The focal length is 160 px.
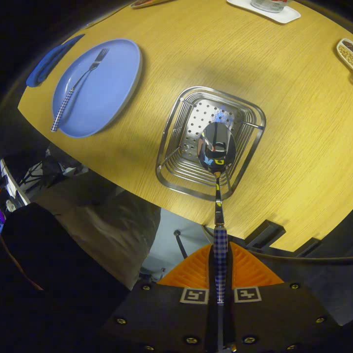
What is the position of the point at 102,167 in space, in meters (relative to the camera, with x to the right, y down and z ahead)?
(-0.146, -0.020, 0.293)

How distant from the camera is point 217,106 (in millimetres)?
199

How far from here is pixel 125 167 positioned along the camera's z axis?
0.280 metres

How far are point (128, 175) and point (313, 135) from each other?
323mm

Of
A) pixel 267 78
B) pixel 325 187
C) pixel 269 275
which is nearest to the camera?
pixel 269 275

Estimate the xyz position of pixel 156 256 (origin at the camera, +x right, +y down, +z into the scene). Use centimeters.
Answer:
(-20.2, 70.4, 112.6)

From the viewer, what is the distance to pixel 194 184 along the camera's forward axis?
261 millimetres

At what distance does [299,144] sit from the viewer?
18.8cm

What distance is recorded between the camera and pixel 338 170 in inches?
7.04

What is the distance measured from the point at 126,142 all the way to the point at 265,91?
23.2 centimetres

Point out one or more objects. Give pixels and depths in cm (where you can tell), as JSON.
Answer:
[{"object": "spoon", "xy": [217, 147]}, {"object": "fork", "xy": [63, 107]}, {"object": "pale wood-grain table", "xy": [310, 127], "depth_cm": 17.0}, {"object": "holder", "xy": [178, 169], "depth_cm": 25.1}]

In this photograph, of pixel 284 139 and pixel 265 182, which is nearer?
pixel 284 139

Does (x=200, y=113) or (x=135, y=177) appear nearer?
(x=200, y=113)

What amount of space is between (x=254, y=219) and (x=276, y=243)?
0.379 ft

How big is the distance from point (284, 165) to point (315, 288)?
2.240 feet

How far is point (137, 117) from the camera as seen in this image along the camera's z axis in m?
0.236

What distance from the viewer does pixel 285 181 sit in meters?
0.219

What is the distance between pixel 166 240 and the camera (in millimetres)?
1015
